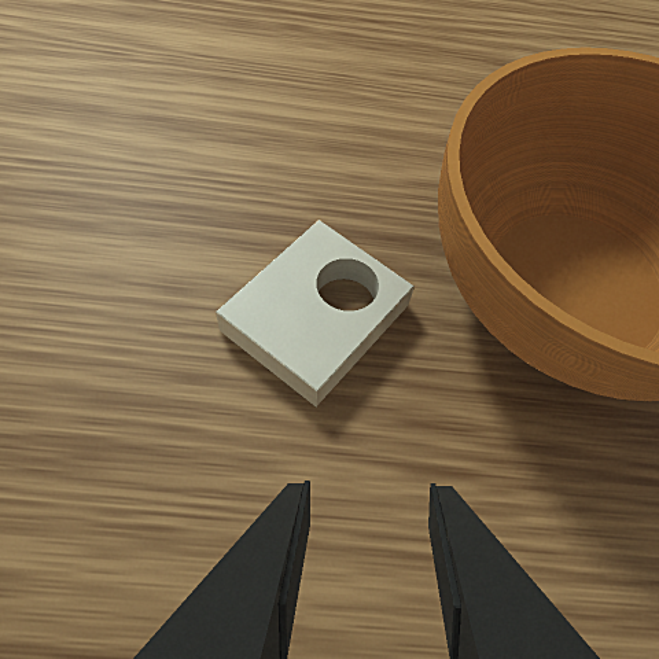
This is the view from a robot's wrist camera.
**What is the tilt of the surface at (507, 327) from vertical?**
About 10°

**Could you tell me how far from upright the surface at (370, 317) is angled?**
About 90°

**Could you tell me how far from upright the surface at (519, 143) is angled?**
About 28°

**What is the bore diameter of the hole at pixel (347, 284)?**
About 2.7 centimetres

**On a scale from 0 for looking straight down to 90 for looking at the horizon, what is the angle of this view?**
About 29°

